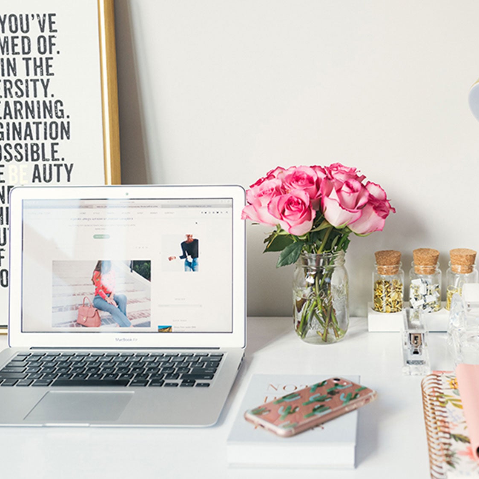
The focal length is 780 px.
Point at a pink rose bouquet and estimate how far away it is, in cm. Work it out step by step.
Pixel: (314, 209)
Edge pixels: (243, 212), (389, 204)
Size in pixels = √((389 − 243)² + (212 − 204)²) = 146 px
True size ≈ 18.4 cm
Distance = focal length × true size / size in pixels = 780 × 18.4 / 146 = 98.3 cm
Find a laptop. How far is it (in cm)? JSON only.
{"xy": [116, 308], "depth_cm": 101.3}
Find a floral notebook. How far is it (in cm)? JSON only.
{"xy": [467, 466], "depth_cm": 72.9}
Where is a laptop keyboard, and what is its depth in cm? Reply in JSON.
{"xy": [108, 370], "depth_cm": 94.3}
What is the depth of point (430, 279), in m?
1.10
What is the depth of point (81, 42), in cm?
108.3
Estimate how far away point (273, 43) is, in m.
1.10
